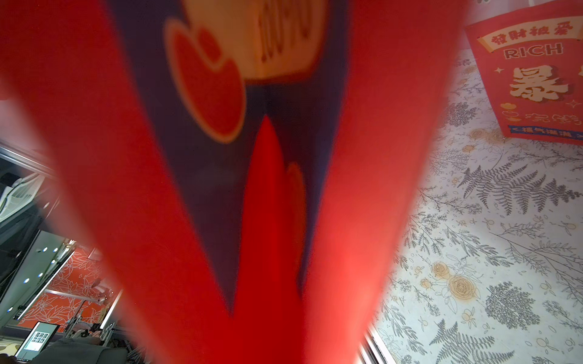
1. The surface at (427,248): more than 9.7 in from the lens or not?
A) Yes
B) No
A
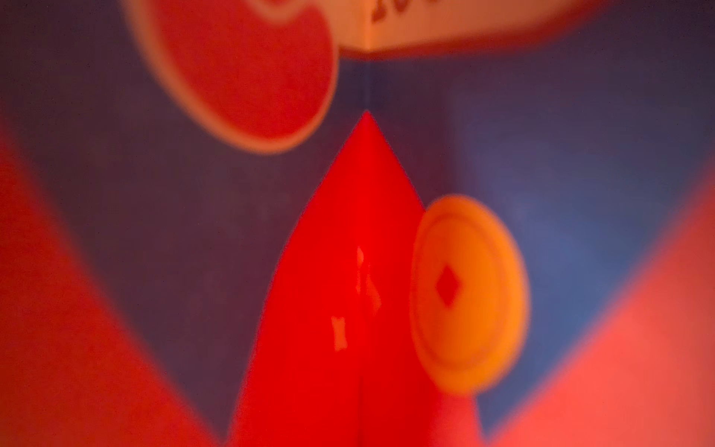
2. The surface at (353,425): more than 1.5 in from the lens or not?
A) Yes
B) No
A
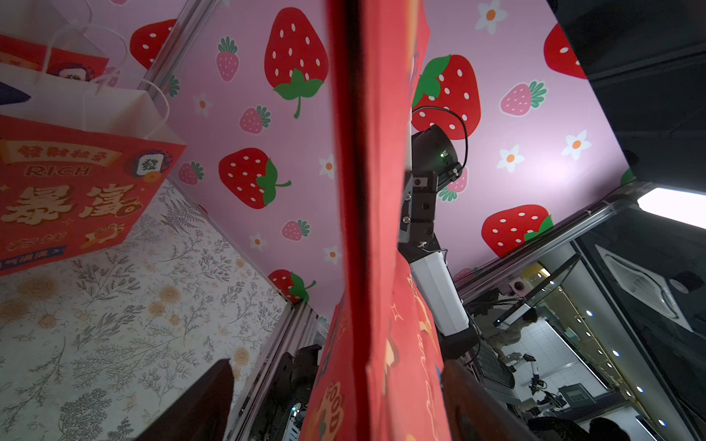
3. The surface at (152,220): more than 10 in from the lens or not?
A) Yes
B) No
A
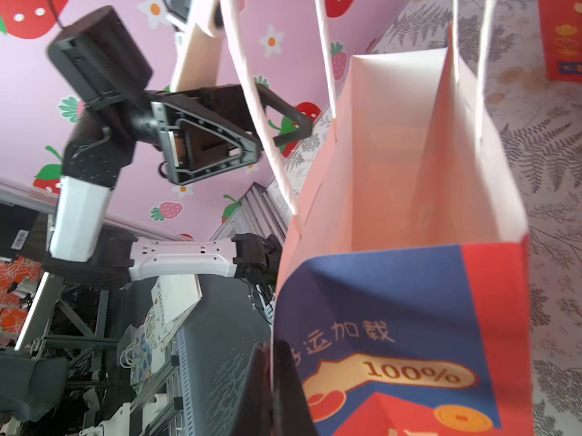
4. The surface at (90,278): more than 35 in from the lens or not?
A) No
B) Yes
A
